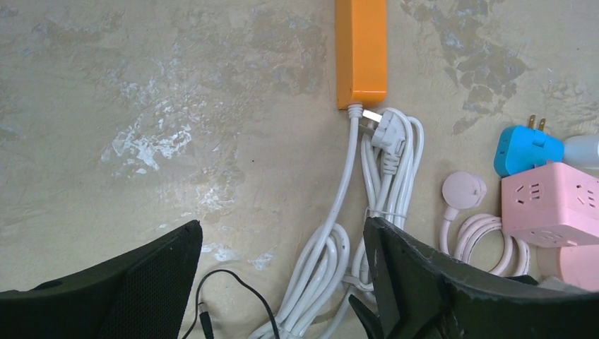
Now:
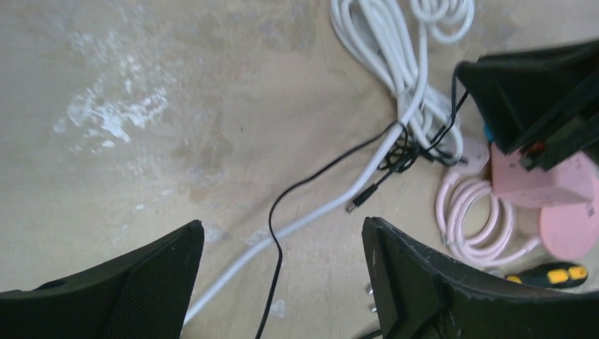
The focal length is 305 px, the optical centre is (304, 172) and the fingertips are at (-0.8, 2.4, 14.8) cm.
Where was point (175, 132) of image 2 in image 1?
[196, 162]
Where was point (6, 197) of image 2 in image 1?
[60, 212]
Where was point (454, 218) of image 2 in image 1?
[461, 251]
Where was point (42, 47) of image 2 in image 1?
[98, 94]
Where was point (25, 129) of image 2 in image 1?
[80, 158]
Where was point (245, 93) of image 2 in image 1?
[257, 129]
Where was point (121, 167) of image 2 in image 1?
[150, 190]
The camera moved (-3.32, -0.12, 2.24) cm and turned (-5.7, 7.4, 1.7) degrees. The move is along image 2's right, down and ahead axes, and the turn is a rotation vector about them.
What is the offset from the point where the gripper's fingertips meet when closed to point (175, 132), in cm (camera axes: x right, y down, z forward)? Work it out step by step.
Match in image 1: (196, 162)
Lens distortion: small
With the camera's turn undone = (196, 162) rotated by (5.7, -7.4, -1.7) degrees = (147, 134)
Parallax in x = 147 − 175 = -28 px
Pixels from centre = 147 − 304 = -157 px
Depth = (focal length × move right − pixels from centre × move ahead) ÷ parallax = (305 × (-3.32) − (-157) × 2.24) ÷ (-28) = (-1012.6 − (-351.68)) ÷ (-28) = -660.92 ÷ (-28) = 23.6 cm
Right of the camera = (x − centre x) × depth ÷ focal length = (175 − 304) × 23.6 ÷ 305 = -10.0 cm
Down from the camera = (y − centre y) × depth ÷ focal length = (132 − 172) × 23.6 ÷ 305 = -3.1 cm
Offset = (right, down, depth) − fingertips = (-10.0, -3.1, 23.6) − (-0.8, 2.4, 14.8) = (-9.2, -5.5, 8.8) cm
Between the fingers? no
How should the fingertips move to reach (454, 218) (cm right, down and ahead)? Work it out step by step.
Match in image 1: (461, 251)
Lens distortion: small
With the camera's turn undone = (461, 251) rotated by (5.7, -7.4, -1.7) degrees = (413, 212)
Parallax in x = 413 − 454 = -41 px
Pixels from centre = 413 − 304 = 109 px
Depth = (focal length × move right − pixels from centre × move ahead) ÷ parallax = (305 × (-3.32) − 109 × 2.24) ÷ (-41) = (-1012.6 − 244.16) ÷ (-41) = -1256.76 ÷ (-41) = 30.7 cm
Right of the camera ≈ 15.3 cm
Down from the camera ≈ 4.7 cm
Offset = (right, down, depth) − fingertips = (15.3, 4.7, 30.7) − (-0.8, 2.4, 14.8) = (16.1, 2.3, 15.9) cm
Between the fingers? no
